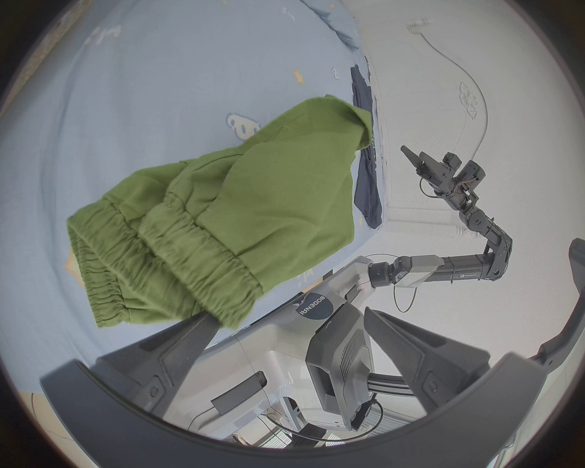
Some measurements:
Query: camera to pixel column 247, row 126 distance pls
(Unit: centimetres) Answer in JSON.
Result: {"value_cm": 18}
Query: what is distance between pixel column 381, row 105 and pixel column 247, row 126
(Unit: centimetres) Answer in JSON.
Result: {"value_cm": 100}
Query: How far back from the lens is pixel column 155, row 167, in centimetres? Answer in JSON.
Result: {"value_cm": 9}
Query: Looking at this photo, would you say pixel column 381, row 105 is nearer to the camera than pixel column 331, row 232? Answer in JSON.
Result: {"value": false}
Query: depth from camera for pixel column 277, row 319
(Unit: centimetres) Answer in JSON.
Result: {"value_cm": 24}
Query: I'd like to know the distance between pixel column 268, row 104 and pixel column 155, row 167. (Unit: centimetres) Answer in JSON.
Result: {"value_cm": 19}
